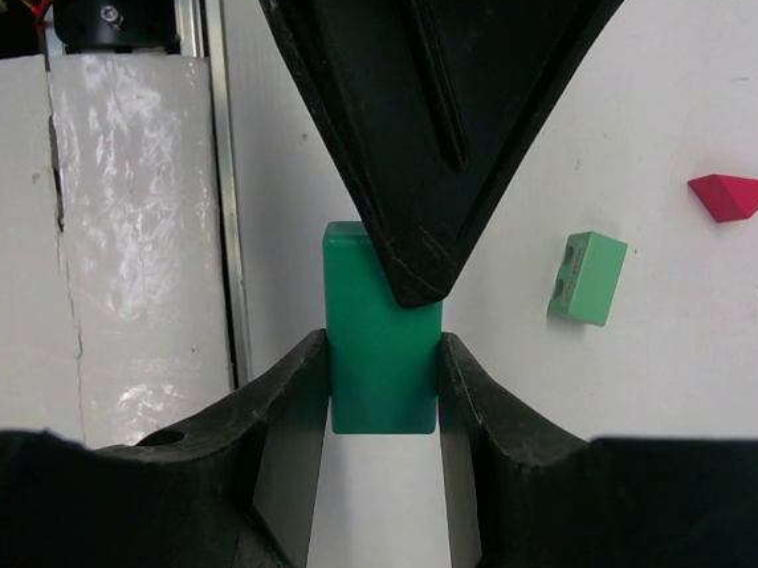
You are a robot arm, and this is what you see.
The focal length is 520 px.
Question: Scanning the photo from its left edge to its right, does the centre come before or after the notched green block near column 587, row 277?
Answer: before

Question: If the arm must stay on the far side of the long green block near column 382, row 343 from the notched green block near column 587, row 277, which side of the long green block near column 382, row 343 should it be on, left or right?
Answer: left

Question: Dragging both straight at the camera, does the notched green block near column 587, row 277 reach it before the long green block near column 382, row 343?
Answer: no

